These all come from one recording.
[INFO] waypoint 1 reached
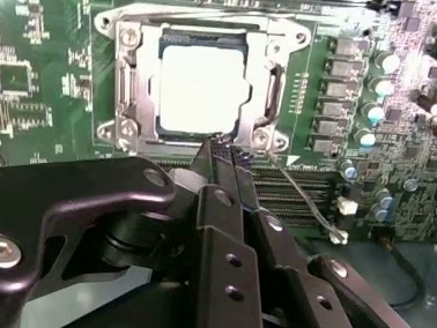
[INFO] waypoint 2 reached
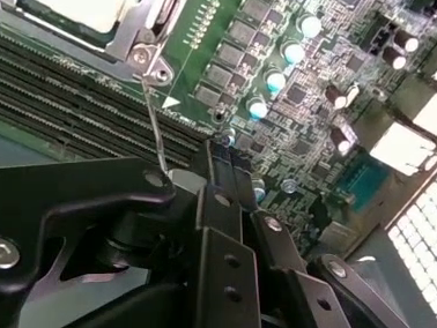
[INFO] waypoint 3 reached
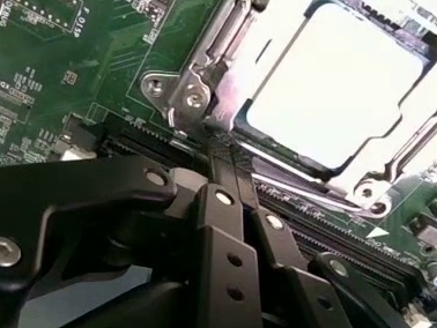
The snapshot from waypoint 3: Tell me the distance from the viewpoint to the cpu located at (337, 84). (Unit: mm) ~143 mm
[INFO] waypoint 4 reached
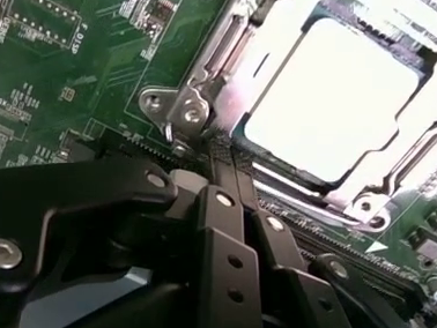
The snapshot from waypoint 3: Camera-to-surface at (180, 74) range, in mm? ~147 mm
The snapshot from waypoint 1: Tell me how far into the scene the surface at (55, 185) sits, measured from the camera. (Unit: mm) ~89 mm
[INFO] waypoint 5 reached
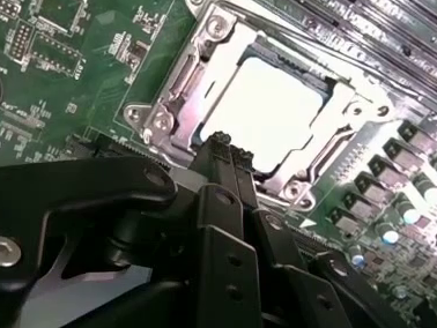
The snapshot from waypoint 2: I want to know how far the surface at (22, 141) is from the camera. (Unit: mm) ~218 mm
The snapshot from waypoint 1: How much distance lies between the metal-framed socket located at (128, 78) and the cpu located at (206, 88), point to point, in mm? ~38 mm
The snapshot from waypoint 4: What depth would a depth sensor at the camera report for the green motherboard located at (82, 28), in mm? ~139 mm
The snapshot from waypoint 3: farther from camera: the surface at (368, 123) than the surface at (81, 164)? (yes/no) yes
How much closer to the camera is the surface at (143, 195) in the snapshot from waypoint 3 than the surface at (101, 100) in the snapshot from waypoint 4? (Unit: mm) 46 mm
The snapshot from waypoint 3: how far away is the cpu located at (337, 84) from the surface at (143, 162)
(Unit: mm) ~65 mm
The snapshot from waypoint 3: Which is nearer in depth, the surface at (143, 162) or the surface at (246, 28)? the surface at (143, 162)
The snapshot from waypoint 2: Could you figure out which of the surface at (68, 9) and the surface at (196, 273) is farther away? the surface at (68, 9)
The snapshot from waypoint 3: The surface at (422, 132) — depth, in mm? ~155 mm
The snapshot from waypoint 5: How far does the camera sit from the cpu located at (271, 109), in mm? ~197 mm
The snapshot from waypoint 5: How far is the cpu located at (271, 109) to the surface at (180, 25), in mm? ~50 mm
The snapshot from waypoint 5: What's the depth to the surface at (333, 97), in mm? ~197 mm
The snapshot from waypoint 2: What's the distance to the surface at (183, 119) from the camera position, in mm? ~218 mm
